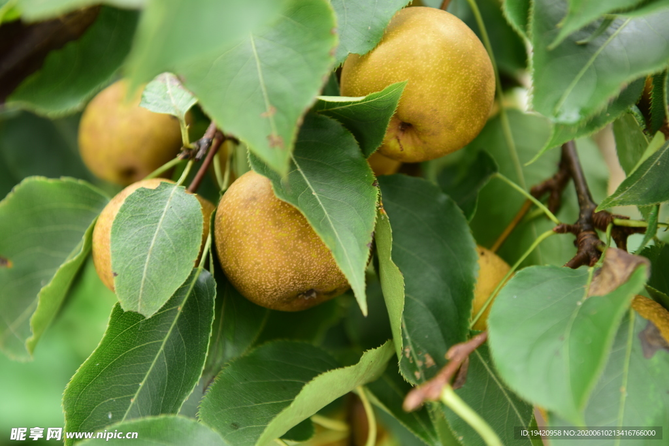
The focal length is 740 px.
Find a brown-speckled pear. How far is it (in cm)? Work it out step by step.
Pixel: (429, 84)
Endpoints: (407, 8), (445, 154)
Apparent size = sqrt((445 - 407)^2 + (154 - 8)^2) = 151 px
True size: about 6.3 cm
Depth = focal length * true size / apparent size = 740 * 6.3 / 151 = 30.9 cm
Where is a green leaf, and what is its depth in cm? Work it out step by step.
Pixel: (428, 271)
Endpoints: (421, 179), (437, 369)
Apparent size = sqrt((437 - 421)^2 + (369 - 179)^2) = 191 px
True size: about 8.7 cm
Depth = focal length * true size / apparent size = 740 * 8.7 / 191 = 33.7 cm
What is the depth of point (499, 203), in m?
0.41
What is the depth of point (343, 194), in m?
0.28
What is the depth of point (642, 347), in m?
0.28
